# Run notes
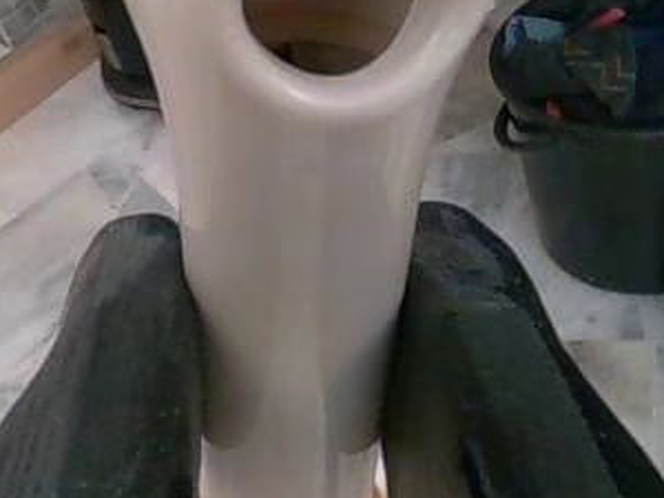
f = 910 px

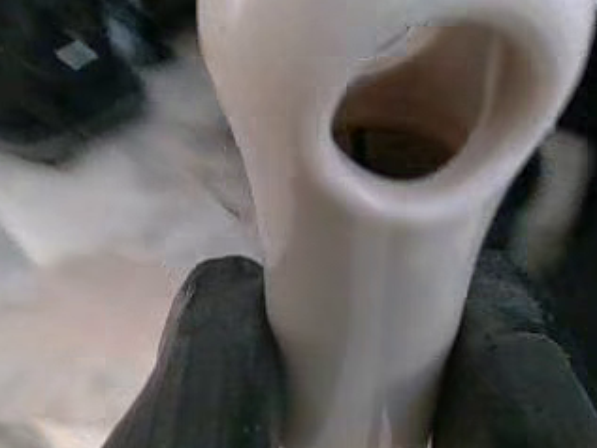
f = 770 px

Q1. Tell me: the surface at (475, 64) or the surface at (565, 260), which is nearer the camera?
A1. the surface at (475, 64)

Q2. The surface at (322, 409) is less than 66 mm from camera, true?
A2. no

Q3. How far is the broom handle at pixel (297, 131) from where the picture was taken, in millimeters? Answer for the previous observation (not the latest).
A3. ~65 mm

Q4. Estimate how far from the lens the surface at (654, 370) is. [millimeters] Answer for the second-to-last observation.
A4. ~960 mm

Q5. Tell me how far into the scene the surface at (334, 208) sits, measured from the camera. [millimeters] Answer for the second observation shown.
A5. ~64 mm

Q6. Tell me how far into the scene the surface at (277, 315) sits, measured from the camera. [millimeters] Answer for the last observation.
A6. ~78 mm

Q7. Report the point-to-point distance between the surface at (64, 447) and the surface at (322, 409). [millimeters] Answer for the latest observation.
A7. ~932 mm

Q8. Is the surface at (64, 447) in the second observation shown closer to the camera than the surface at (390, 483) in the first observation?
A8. no

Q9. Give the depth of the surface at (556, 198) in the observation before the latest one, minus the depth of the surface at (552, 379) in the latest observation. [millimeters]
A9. 886 mm

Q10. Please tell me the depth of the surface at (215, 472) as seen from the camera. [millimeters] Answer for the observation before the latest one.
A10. ~98 mm

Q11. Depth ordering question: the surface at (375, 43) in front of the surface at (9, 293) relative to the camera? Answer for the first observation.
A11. yes

